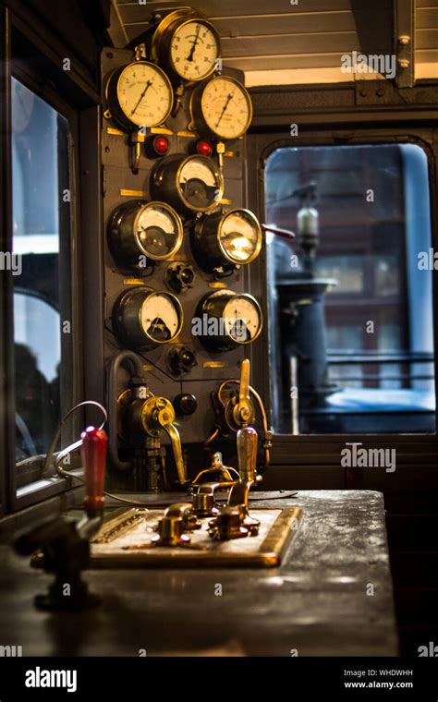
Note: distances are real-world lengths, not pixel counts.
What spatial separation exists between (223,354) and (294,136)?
1.18 m

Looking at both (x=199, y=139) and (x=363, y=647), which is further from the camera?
(x=199, y=139)

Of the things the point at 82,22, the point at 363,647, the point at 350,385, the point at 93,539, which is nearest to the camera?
the point at 363,647

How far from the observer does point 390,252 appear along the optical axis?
14148mm

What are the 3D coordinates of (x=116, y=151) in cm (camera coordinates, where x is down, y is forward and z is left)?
(-83, 345, 42)

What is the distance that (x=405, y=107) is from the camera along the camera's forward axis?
3957mm

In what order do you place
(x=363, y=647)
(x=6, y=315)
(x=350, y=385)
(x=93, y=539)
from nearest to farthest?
1. (x=363, y=647)
2. (x=93, y=539)
3. (x=6, y=315)
4. (x=350, y=385)

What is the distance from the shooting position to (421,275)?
11.1 m

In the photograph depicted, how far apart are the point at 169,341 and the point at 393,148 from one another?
2.37m

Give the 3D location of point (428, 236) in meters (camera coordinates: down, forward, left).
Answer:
(-0.57, 4.18, -1.05)

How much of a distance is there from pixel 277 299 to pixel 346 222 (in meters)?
7.53

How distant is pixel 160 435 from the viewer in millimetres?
3322

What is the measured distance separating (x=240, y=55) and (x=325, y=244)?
428 inches

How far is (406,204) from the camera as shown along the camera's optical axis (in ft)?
41.4

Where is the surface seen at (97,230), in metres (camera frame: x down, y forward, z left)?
(-0.49, 3.39, 0.50)

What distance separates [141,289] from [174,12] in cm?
120

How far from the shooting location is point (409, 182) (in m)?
10.5

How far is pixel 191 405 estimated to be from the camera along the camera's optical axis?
3.55m

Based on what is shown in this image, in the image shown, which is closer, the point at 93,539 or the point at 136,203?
the point at 93,539

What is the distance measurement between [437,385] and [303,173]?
8.79 meters

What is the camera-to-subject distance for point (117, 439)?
10.9 feet

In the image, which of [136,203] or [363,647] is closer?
[363,647]

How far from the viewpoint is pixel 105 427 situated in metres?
3.32
